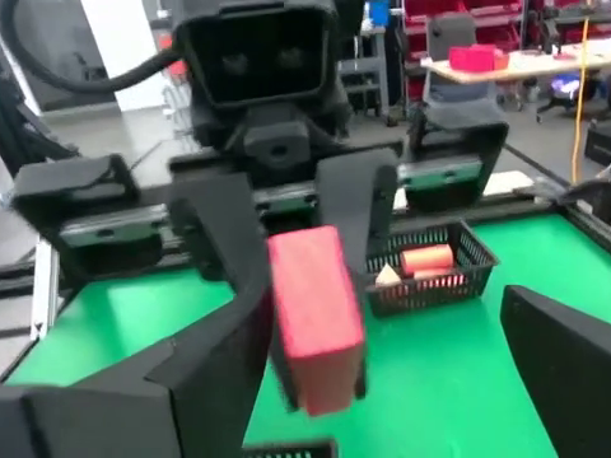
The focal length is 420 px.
1. Trimming a strip off just one side edge, which side, right or left, would you crop to cut out the pink-red bar block located at x=315, y=294 but keep the salmon-orange cylinder located at x=428, y=258?
left
2. Dragging the salmon-orange cylinder located at x=428, y=258 to the right in the image: toward the centre or away from the centre?
away from the centre
